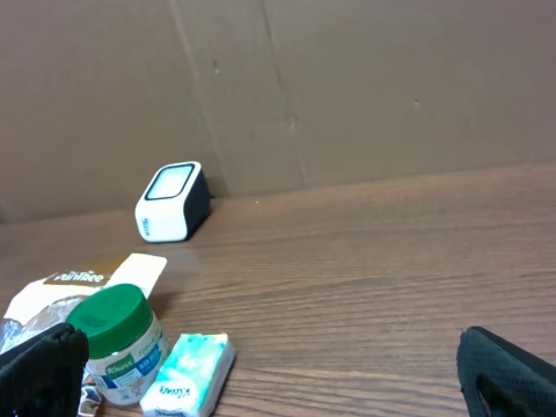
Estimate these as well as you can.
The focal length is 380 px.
Along where the gripper points, the separation between its tips and the green lid @ column 114, row 314 is 167 mm.
Along where the gripper points, the separation between its tips and the teal wipes pack @ column 183, row 393 is 128 mm.
Horizontally, the green lid @ column 114, row 314 is offset from the gripper to the left.
Lining my fingers up with the teal wipes pack @ column 183, row 393 takes a sideways move of 74 mm to the left.
For the arm to point straight at the teal wipes pack @ column 183, row 393, its up/down shift in the gripper's own frame is 177 mm down.
